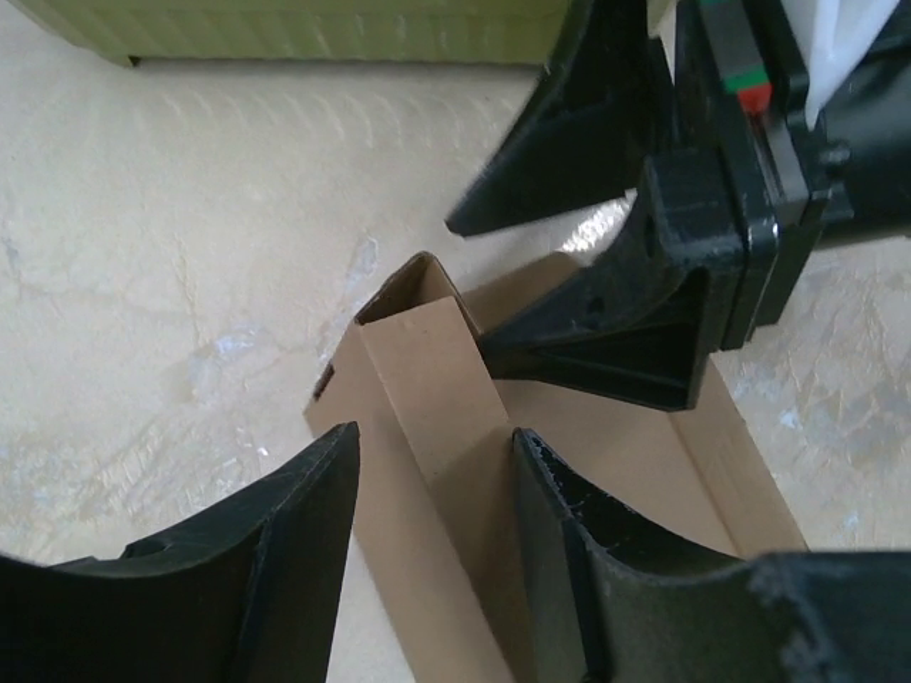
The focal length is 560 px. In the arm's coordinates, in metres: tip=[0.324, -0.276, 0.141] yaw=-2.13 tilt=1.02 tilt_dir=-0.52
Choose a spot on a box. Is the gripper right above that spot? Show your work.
Box: at (434, 518)
Where the gripper would land: (433, 437)
Offset right in the picture ~ 0.001 m
Offset up in the picture ~ -0.020 m
Picture right, in the arm's axes = (cos(yaw), sin(yaw)) = (cos(-2.13), sin(-2.13)) = (-0.531, -0.848)
Picture up, in the arm's axes = (-sin(yaw), cos(yaw)) = (0.848, -0.531)
Move = offset right * picture right + offset up * picture up = 0.001 * (-0.531, -0.848) + (-0.020) * (0.848, -0.531) = (-0.017, 0.010) m
Target = tip + move = (0.324, -0.276) + (-0.017, 0.010) = (0.307, -0.266) m
Distance to move = sqrt((-0.017)**2 + 0.010**2) = 0.01972 m
Lined up (within 0.02 m)? 0.01972 < 0.02, so yes
